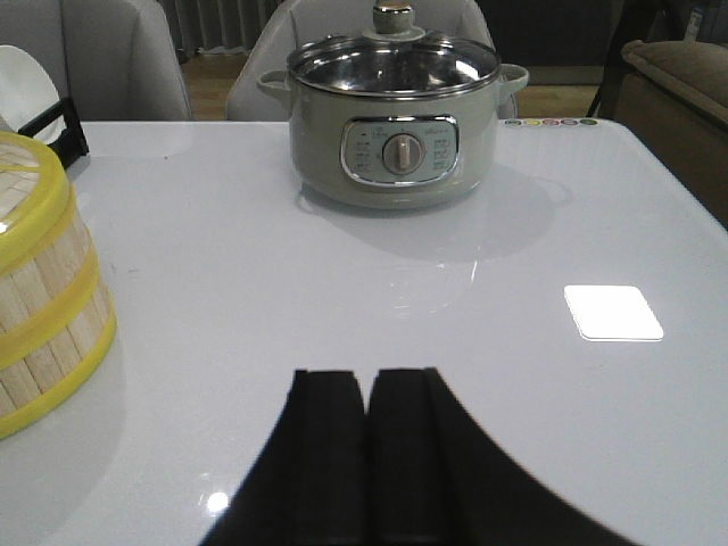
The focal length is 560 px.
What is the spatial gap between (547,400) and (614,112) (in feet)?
5.044

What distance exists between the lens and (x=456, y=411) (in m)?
0.099

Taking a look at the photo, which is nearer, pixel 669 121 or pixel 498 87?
pixel 498 87

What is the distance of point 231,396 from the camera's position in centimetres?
41.9

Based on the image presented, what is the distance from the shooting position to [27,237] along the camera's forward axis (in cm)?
36.1

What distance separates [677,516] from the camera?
1.106 ft

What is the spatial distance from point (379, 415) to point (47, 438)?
375 mm

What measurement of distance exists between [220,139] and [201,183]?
0.454ft

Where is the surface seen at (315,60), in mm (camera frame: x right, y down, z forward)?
(-53, -237, 671)

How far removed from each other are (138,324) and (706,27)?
5.693 feet

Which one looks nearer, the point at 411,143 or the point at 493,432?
the point at 493,432

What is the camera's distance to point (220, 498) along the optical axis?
35.1 centimetres

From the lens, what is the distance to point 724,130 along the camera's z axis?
120.3 cm

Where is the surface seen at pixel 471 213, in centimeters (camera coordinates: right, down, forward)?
(12.6, -5.3, 63.5)

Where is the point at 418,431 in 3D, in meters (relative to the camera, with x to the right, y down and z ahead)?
(0.010, 0.029, 0.096)

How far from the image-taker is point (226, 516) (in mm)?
73

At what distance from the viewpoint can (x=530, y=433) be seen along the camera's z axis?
38.3 cm

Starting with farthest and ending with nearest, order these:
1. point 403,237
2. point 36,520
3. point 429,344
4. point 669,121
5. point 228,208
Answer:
1. point 669,121
2. point 228,208
3. point 403,237
4. point 429,344
5. point 36,520

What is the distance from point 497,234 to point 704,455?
11.25 inches

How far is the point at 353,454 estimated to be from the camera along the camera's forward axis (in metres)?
0.088

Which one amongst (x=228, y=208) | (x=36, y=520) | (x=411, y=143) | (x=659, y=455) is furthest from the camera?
(x=228, y=208)

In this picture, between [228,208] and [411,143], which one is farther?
[228,208]

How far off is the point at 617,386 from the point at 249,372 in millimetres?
278
